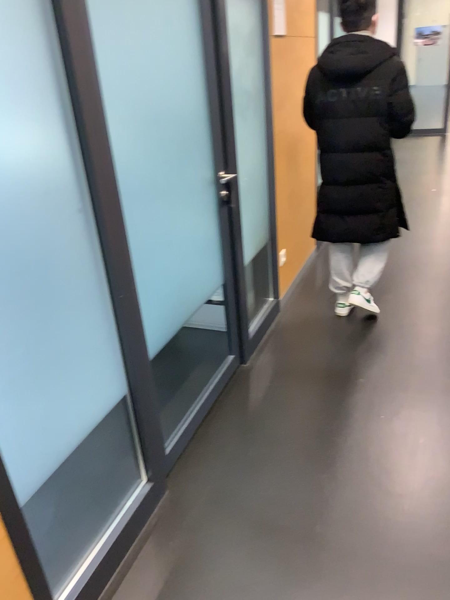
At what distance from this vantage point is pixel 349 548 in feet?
5.31

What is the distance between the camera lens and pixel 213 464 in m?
2.02

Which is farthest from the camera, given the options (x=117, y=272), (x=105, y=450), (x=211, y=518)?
(x=105, y=450)

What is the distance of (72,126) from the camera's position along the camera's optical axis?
1296 mm

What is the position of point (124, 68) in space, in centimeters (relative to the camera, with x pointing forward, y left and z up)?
(149, 30, 68)

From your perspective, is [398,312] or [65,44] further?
[398,312]

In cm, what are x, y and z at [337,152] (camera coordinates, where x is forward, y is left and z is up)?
(264, -60, 75)

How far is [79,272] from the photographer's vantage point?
136 centimetres

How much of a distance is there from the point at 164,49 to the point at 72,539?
1707 mm

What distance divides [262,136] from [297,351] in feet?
3.86

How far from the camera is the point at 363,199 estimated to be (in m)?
2.67

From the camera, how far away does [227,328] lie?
2582mm

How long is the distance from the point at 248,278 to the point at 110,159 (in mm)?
1552

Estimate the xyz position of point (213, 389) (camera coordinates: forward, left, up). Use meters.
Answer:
(2.39, 0.05, -0.46)

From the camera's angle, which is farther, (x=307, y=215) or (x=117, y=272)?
(x=307, y=215)

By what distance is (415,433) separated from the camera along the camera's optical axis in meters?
2.08

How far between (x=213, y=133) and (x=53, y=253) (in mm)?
1093

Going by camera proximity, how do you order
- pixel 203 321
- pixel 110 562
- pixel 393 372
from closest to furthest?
pixel 110 562 → pixel 393 372 → pixel 203 321

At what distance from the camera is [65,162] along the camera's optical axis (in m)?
1.27

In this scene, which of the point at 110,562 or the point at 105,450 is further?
the point at 105,450

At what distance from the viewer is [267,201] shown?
9.12ft

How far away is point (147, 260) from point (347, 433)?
1133mm

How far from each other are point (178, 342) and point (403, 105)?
68.3 inches
